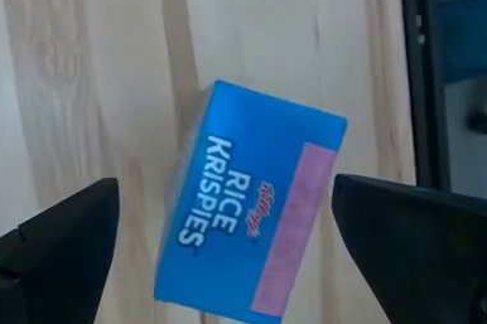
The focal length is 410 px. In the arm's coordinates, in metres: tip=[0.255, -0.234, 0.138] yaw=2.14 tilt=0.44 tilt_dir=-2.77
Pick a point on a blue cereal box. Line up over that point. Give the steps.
Blue cereal box: at (250, 207)
Going straight down, the gripper lands at: (215, 190)
Error right in the picture ≈ 0.012 m
Error up in the picture ≈ -0.005 m
Picture right, in the arm's axes = (cos(yaw), sin(yaw)) = (cos(2.14), sin(2.14)) = (-0.539, 0.842)
Picture up, in the arm's axes = (-sin(yaw), cos(yaw)) = (-0.842, -0.539)
Move = error right × picture right + error up × picture up = 0.012 × (-0.539, 0.842) + (-0.005) × (-0.842, -0.539) = (-0.002, 0.013) m
Goal = tip + move = (0.255, -0.234) + (-0.002, 0.013) = (0.253, -0.221) m
Length of the move = √((-0.002)² + 0.013²) = 0.013 m
Lined up already (within 0.02 m)? 0.013 < 0.02, so yes
